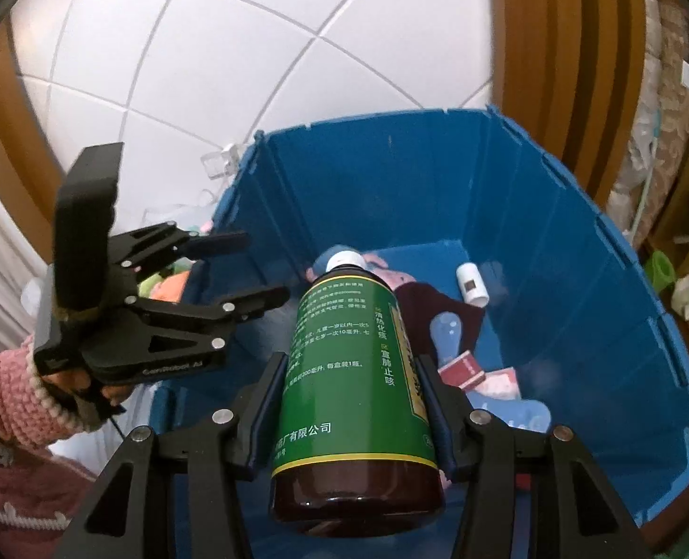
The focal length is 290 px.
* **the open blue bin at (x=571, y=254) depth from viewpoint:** 24.0 cm
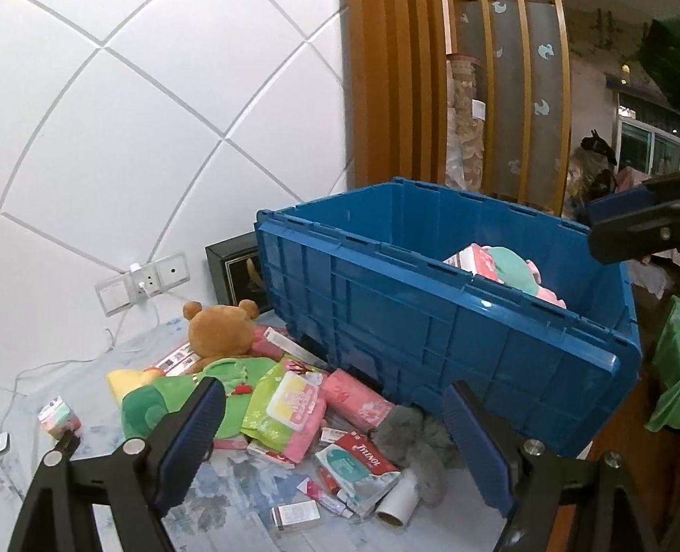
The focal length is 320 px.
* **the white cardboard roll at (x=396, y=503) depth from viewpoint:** 30.6 cm
